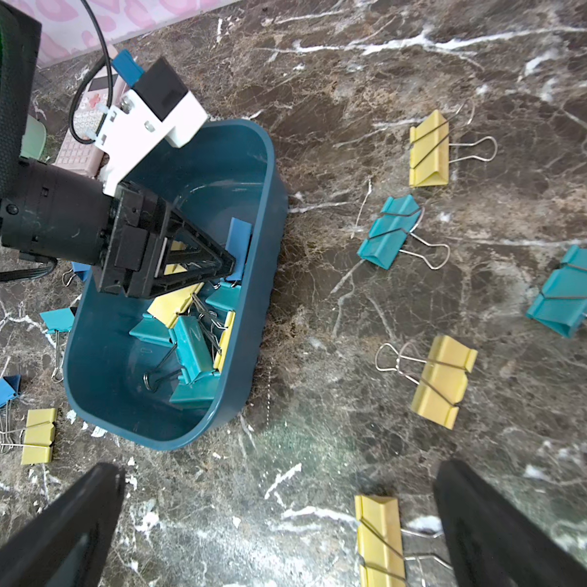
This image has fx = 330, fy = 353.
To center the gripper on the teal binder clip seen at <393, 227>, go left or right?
From what I can see, right.
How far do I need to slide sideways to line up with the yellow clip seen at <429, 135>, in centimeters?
That's 11.9cm right.
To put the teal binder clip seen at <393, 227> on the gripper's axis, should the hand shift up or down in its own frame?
Go up.
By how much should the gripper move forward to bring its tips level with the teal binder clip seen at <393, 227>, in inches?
Something like 6.9in.
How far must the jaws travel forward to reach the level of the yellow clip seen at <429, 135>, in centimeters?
Close to 21.8cm.
